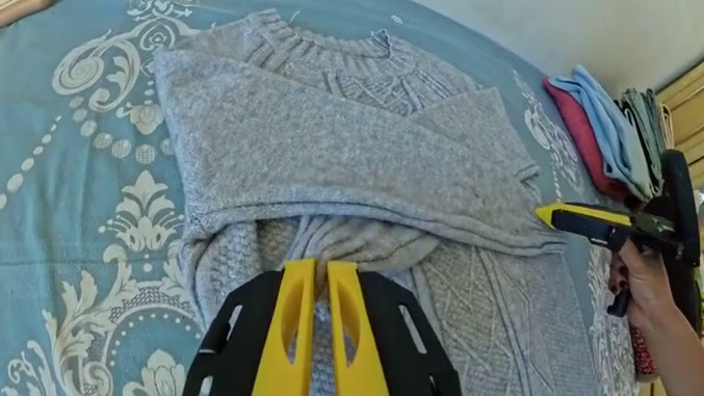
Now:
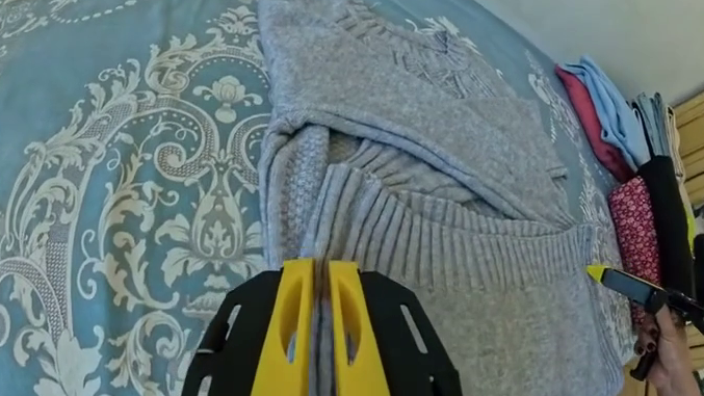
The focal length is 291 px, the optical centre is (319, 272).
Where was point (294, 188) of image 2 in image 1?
out of view
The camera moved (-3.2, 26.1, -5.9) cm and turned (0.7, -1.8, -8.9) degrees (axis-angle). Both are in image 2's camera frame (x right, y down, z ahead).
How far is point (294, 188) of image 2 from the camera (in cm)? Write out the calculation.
Match in image 1: out of view, so can't triangulate
Depth ~ 23.9 cm
